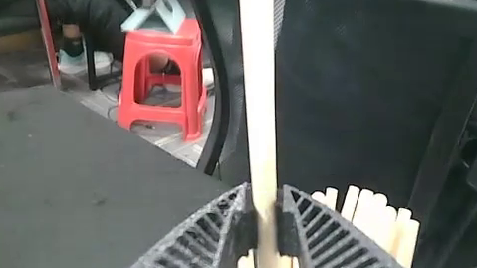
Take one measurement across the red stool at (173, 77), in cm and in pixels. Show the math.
Physical span ≈ 30.1 cm
Endpoints: (124, 72), (202, 81)
Span in pixels = √((202 - 124)² + (81 - 72)²) = 79 px
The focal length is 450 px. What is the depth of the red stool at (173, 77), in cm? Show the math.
Distance = focal length · physical span / span in pixels = 450 · 30.1 / 79 = 171.5 cm
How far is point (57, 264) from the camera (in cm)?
35.2
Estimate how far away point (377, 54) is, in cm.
51.5
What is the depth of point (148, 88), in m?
1.965
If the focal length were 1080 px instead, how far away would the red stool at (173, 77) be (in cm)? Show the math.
Distance = focal length · physical span / span in pixels = 1080 · 30.1 / 79 = 411.5 cm
